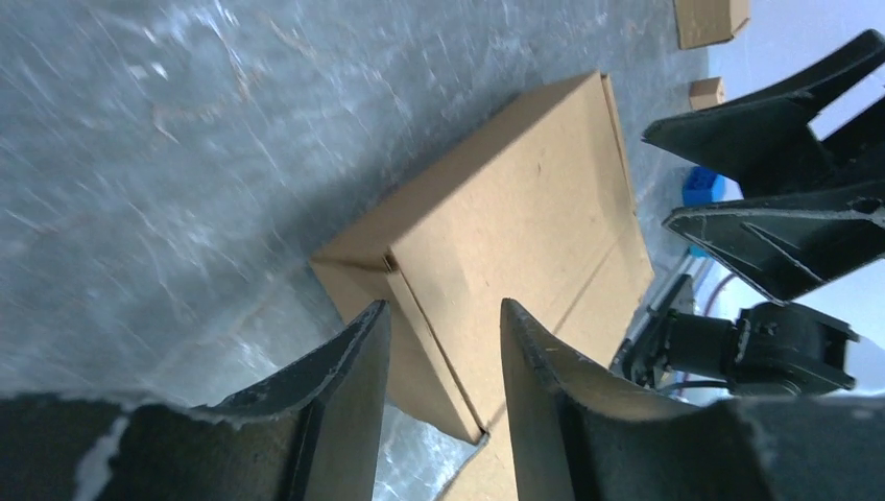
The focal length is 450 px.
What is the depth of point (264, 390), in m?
0.077
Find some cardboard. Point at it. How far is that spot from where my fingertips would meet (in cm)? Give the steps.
Where the fingertips would meet: pixel (443, 308), depth ≈ 14.9 cm
Cardboard: pixel (708, 89), depth ≈ 52.4 cm
Ahead = object depth - fingertip depth = 52.4 - 14.9 = 37.5 cm
Right of the fingertips ≈ 30.5 cm
Down from the fingertips ≈ -20.9 cm
Total distance = √(ahead² + right² + down²) = √(37.5² + 30.5² + (-20.9)²) = 52.7 cm
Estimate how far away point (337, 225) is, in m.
0.188
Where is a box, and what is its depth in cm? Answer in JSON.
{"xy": [711, 20], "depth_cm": 46.5}
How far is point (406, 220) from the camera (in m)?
0.162
